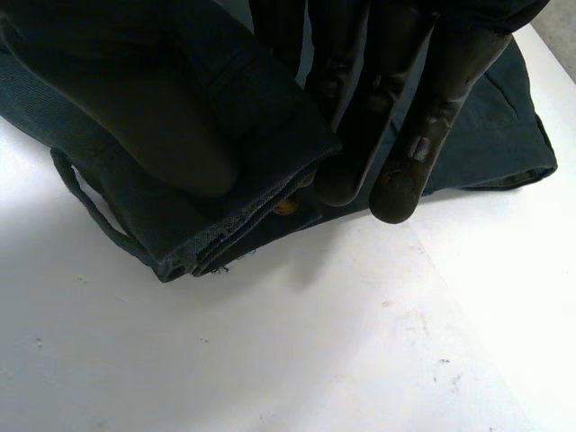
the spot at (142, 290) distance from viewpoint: 130 millimetres
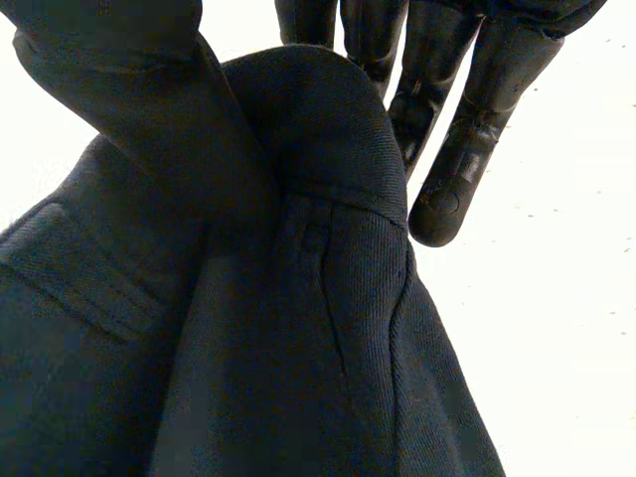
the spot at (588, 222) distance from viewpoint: 528 millimetres
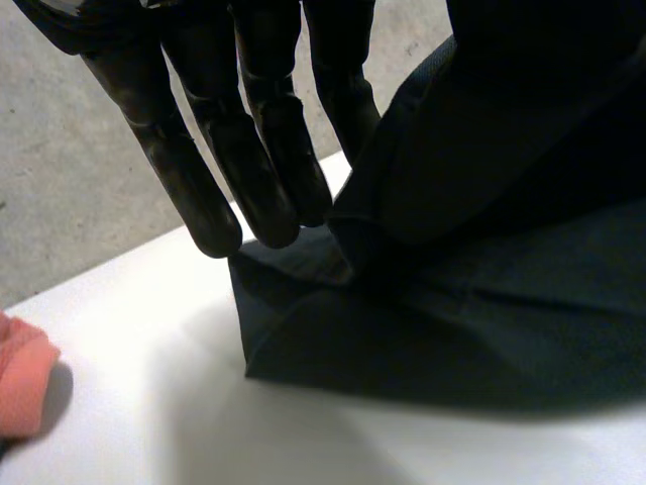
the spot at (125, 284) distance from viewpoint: 338 millimetres
